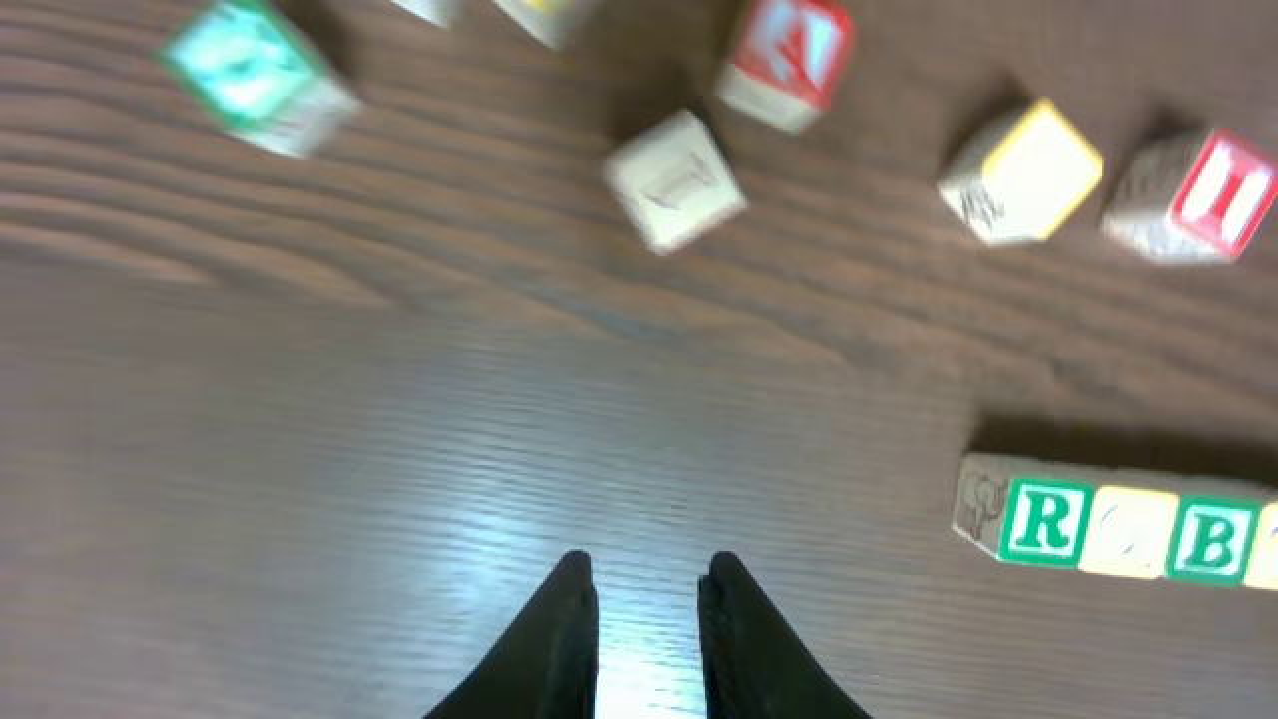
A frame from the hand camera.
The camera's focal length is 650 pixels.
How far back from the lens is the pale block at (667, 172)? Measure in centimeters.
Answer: Around 19.4 centimeters.
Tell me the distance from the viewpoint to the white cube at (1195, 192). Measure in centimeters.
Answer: It's about 20.5 centimeters away.
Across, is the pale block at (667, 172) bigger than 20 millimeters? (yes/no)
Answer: Yes.
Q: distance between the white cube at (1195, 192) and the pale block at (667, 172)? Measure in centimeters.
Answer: Roughly 17.0 centimeters.
